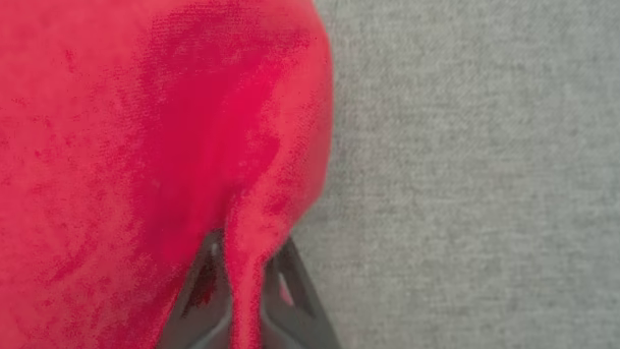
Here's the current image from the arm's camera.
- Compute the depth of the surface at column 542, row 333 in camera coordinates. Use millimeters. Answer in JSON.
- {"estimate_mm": 117}
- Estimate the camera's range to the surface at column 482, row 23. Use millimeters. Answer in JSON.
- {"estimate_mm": 146}
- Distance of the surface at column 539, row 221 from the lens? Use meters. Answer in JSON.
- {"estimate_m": 0.126}
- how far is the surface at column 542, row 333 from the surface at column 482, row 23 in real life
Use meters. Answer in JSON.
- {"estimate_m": 0.081}
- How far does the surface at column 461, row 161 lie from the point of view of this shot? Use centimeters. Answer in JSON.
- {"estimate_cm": 13.1}
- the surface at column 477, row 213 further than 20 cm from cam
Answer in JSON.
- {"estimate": false}
